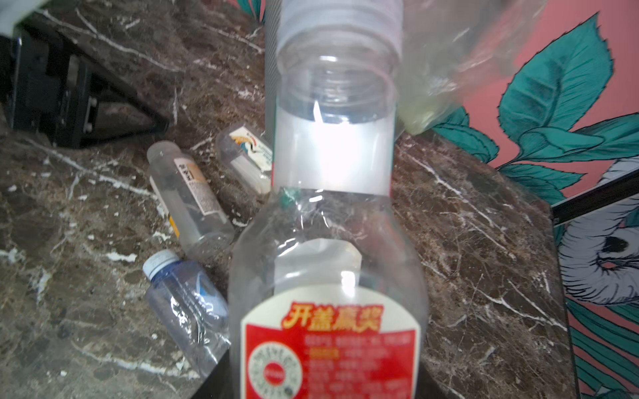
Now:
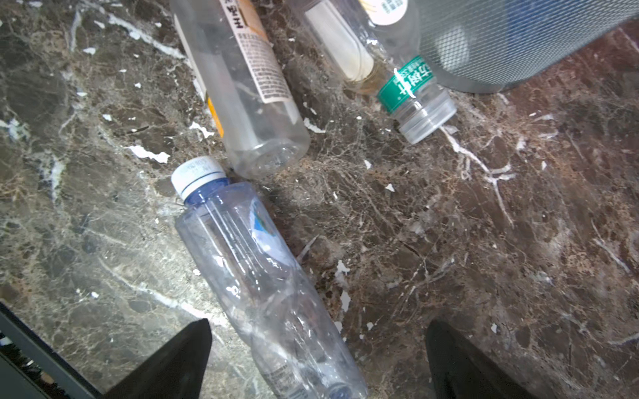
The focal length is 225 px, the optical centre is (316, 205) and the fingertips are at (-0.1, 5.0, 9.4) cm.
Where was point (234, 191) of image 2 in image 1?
[185, 270]
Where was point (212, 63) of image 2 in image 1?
[171, 195]
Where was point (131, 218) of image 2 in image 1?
[103, 304]
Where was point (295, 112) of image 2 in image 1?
[224, 217]
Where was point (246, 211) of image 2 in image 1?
[193, 283]
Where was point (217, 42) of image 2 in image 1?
[173, 183]
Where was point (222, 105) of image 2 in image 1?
[178, 218]
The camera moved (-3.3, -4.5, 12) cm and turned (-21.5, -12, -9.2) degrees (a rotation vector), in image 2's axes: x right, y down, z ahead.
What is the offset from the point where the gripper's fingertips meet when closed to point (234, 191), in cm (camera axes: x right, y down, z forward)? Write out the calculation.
Match in image 1: (185, 270)
Lens distortion: small, but non-square pixels can throw off triangulation
Depth by eye ≈ 13.9 cm
Right of the camera = (x − centre x) × depth / focal length = (234 − 316) × 13.9 / 225 = -5.1 cm
Down from the camera = (y − centre y) × depth / focal length = (191 − 205) × 13.9 / 225 = -0.9 cm
From the fingertips = (right, down, depth) − fingertips = (-5.1, -0.9, 13.9) − (-0.1, 5.0, 9.4) = (-5.0, -5.9, 4.5) cm
Between the fingers? no
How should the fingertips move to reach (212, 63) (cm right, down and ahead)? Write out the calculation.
Match in image 1: (171, 195)
Lens distortion: small, but non-square pixels can throw off triangulation
Depth by eye ≈ 14.0 cm
Right of the camera ≈ -6.5 cm
Down from the camera ≈ -8.4 cm
From the fingertips = (right, down, depth) − fingertips = (-6.5, -8.4, 14.0) − (-0.1, 5.0, 9.4) = (-6.4, -13.4, 4.6) cm
Between the fingers? no
